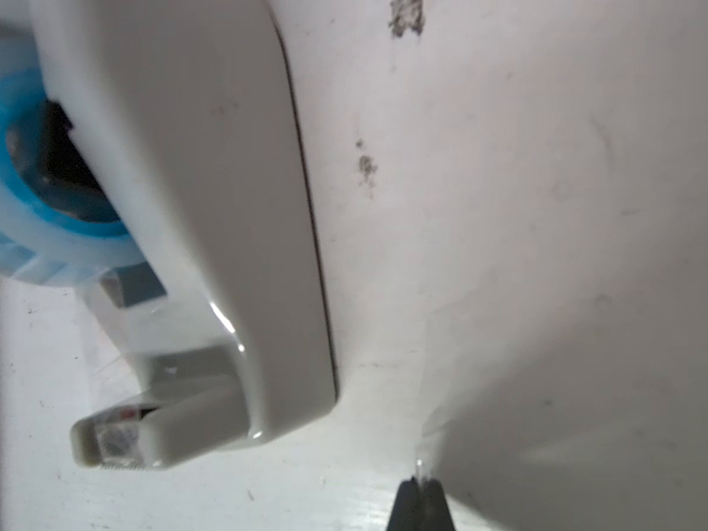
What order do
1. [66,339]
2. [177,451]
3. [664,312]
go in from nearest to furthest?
[664,312]
[177,451]
[66,339]

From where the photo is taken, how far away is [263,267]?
0.100m

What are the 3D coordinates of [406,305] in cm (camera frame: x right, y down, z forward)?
(1.4, 1.0, 9.9)

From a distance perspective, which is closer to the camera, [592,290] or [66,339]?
[592,290]

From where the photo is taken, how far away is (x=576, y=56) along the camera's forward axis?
0.074 metres

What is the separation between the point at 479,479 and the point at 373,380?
3.5cm

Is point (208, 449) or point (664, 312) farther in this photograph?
point (208, 449)

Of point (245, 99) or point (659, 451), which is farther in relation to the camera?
point (245, 99)

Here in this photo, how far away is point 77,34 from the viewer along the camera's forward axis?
8.4 cm

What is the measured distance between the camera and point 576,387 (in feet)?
0.253

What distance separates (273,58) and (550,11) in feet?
0.231

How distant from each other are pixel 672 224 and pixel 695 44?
0.097 feet

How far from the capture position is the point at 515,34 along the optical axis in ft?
0.264

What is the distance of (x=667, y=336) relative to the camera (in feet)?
0.219

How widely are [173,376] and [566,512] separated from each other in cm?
10.0

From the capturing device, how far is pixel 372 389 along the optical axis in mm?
107

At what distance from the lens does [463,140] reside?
0.088 metres

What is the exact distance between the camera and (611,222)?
0.234 ft

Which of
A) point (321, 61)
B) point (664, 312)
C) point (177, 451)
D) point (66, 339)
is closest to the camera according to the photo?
point (664, 312)

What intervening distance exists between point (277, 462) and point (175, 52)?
0.107 m

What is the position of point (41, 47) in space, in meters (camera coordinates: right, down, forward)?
(-0.058, -0.039, 0.088)

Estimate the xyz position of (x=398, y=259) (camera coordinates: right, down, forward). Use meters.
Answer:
(0.012, -0.001, 0.100)

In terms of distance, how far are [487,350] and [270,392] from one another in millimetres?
52
